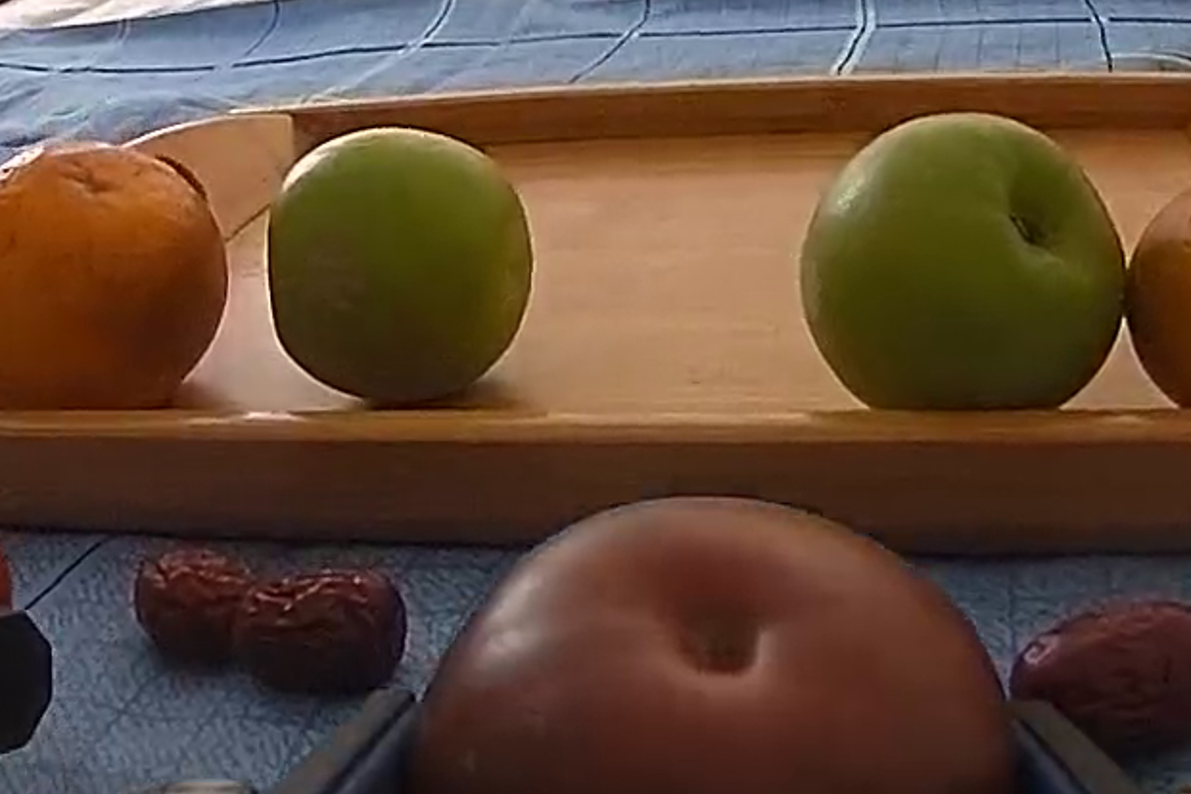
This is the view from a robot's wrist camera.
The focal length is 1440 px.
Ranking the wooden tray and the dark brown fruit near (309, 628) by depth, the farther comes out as the wooden tray.
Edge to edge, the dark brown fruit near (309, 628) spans 0.8 inches.
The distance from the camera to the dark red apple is 4.2 inches.
